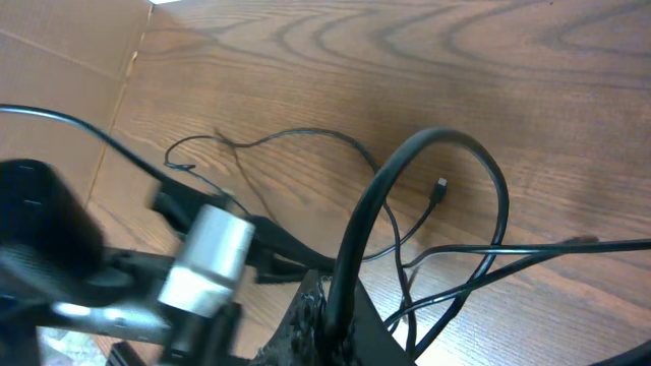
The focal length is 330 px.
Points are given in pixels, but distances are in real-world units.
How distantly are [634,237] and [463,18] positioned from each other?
0.279 m

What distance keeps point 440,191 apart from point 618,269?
0.160m

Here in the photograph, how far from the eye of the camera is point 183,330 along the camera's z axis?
196mm

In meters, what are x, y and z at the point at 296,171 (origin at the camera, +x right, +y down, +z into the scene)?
(-0.038, -0.015, 0.482)

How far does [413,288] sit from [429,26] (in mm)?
314

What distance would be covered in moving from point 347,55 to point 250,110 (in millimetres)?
193

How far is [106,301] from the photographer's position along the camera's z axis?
0.662 ft

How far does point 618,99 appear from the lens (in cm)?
29.1

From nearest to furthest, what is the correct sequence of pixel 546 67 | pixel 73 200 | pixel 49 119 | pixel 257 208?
pixel 73 200 < pixel 546 67 < pixel 257 208 < pixel 49 119

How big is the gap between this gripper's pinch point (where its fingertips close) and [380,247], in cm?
30.6

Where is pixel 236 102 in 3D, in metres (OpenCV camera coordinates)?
(-0.153, -0.142, 0.589)

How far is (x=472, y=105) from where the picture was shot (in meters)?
0.361

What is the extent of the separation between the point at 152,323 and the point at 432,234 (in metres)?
0.277

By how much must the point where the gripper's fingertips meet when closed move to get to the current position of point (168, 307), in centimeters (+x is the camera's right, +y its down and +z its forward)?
(-9.5, 4.3, 10.7)

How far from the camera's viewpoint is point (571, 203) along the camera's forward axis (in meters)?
0.296

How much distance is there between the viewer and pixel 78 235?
18.3 cm

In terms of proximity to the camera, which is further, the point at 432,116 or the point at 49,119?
the point at 49,119

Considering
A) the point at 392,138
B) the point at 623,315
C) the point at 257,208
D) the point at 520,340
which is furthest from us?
the point at 257,208

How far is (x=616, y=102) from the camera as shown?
11.49 inches

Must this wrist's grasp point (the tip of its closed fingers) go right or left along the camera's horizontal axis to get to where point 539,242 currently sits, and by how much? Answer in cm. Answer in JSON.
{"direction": "right", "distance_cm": 20.2}

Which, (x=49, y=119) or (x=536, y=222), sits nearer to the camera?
(x=536, y=222)

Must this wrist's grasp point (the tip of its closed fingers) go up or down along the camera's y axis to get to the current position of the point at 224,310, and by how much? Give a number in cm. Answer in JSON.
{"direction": "down", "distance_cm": 4.8}

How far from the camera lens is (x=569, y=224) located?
0.294m

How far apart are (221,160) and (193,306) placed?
412 millimetres

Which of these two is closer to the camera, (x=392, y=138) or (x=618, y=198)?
(x=618, y=198)

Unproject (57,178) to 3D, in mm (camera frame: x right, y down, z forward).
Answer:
(-144, -2, 178)

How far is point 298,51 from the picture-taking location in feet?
1.729
